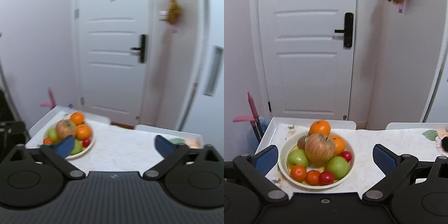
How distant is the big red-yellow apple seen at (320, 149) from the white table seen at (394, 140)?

My estimate is 28 centimetres.

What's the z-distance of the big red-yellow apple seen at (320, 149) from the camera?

Estimated at 35 centimetres.

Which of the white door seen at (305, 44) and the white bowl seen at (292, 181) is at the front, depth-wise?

The closer one is the white bowl.

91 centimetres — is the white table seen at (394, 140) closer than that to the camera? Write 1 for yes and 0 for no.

1

